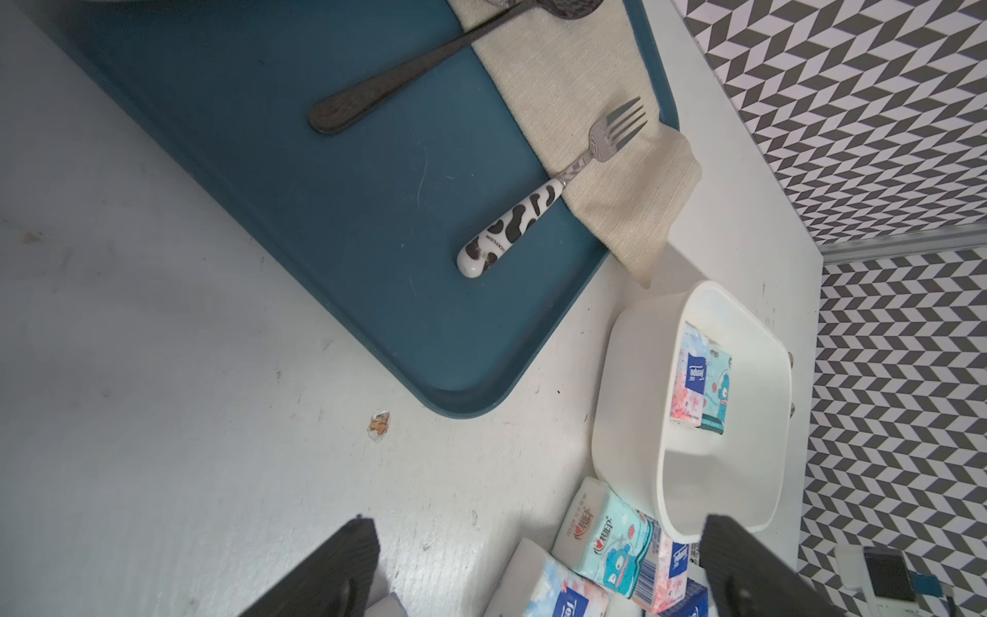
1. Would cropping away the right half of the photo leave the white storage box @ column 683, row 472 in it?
no
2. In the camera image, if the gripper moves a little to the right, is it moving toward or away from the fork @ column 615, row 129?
toward
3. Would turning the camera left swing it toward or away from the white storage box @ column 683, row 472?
away from
